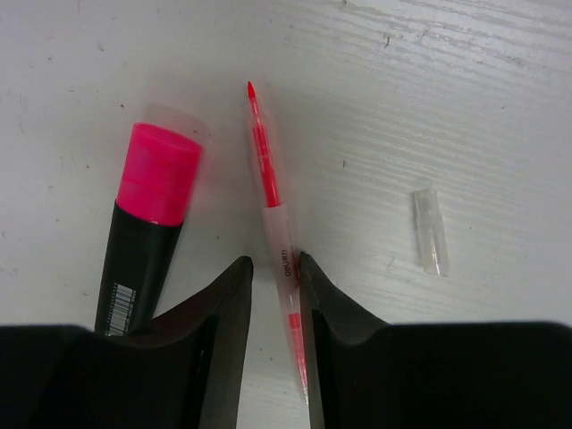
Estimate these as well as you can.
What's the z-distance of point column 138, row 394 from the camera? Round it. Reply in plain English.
Close to 5 centimetres.
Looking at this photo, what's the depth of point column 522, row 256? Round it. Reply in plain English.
14 centimetres, roughly.
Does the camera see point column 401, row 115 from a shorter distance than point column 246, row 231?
yes
